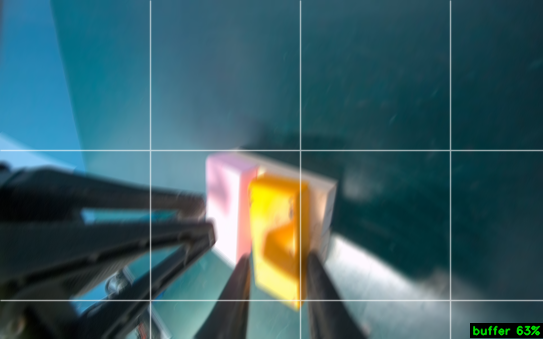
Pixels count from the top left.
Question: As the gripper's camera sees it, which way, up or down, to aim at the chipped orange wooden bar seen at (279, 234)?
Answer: up

